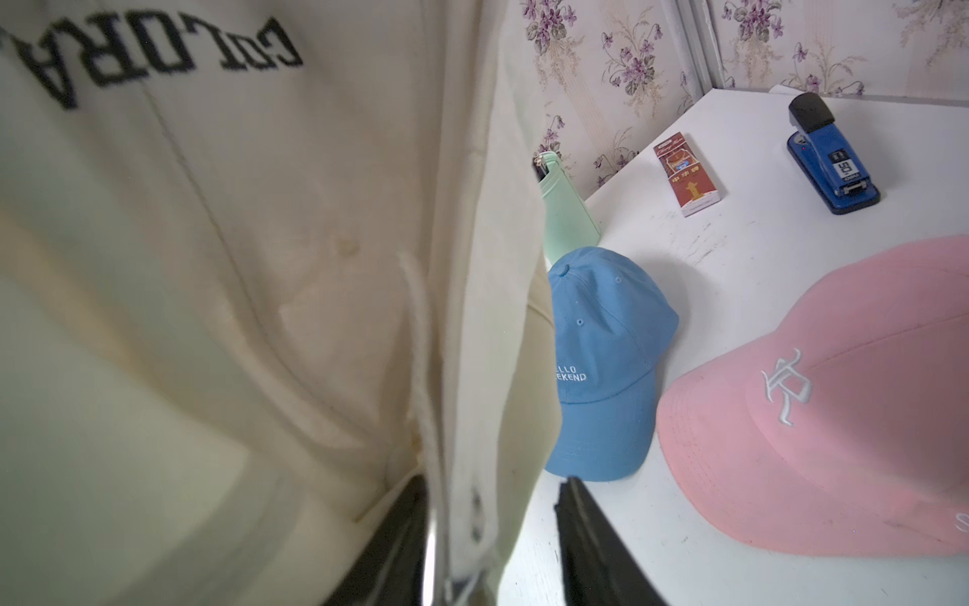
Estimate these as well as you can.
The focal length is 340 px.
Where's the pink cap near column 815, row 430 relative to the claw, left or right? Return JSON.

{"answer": "right"}

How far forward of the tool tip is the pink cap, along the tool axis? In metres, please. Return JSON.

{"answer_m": 0.107}

